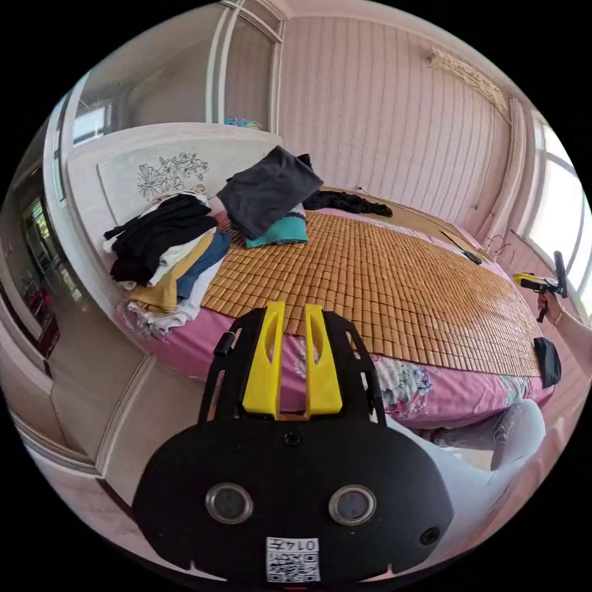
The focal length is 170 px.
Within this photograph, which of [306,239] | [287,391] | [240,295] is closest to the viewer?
[287,391]

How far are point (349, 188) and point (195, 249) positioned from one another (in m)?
1.51

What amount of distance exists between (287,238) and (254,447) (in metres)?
0.70

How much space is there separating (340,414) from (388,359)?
14.95 inches

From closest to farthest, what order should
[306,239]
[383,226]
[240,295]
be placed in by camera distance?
[240,295], [306,239], [383,226]

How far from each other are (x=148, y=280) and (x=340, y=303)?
0.55 meters

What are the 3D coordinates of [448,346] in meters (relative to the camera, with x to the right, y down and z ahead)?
(0.441, 0.130, 0.384)

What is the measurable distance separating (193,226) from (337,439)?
0.62 m

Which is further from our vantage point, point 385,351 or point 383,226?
point 383,226

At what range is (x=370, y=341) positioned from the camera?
402 millimetres

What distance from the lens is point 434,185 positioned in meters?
1.19

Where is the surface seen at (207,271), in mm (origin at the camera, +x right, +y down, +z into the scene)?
(-303, -101, 530)

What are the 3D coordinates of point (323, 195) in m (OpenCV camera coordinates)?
(0.187, -0.782, 1.133)

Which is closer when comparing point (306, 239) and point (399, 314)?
point (399, 314)

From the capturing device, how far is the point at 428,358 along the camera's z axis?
1.188ft

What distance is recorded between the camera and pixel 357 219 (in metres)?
1.01

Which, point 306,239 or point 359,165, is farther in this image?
point 359,165

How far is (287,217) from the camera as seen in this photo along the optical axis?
65.7cm

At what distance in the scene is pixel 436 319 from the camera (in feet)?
1.50

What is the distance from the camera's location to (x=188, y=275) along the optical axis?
452mm

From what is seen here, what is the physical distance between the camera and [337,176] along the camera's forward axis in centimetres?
131.7

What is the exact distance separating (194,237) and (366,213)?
3.739ft

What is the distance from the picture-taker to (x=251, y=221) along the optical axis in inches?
24.23
